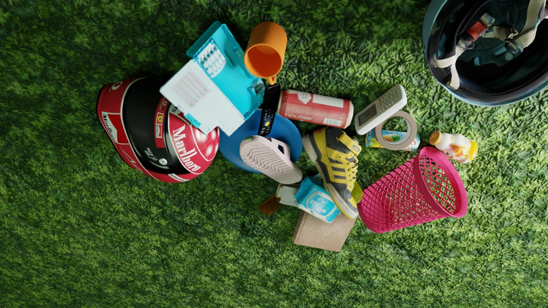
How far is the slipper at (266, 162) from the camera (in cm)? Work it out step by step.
Edges: (240, 143), (302, 178)
Real size across the view ≈ 18.0 cm
Size in pixels = √((302 − 240)² + (178 − 143)²) = 71 px
Focal length ≈ 390 px
Depth = focal length × real size / size in pixels = 390 × 18.0 / 71 = 98.9 cm
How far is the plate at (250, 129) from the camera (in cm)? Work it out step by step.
Edges: (219, 142), (302, 142)
Real size across the view ≈ 21.6 cm
Size in pixels = 302 − 219 = 83 px
Depth = focal length × real size / size in pixels = 390 × 21.6 / 83 = 101.5 cm
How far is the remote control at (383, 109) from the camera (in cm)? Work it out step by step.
Edges: (355, 128), (405, 92)
Real size across the view ≈ 14.1 cm
Size in pixels = √((405 − 355)² + (128 − 92)²) = 62 px
Depth = focal length × real size / size in pixels = 390 × 14.1 / 62 = 88.7 cm
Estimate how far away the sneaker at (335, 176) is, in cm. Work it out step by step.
Edges: (311, 132), (356, 217)
Real size across the view ≈ 23.5 cm
Size in pixels = √((356 − 311)² + (217 − 132)²) = 96 px
Depth = focal length × real size / size in pixels = 390 × 23.5 / 96 = 95.5 cm
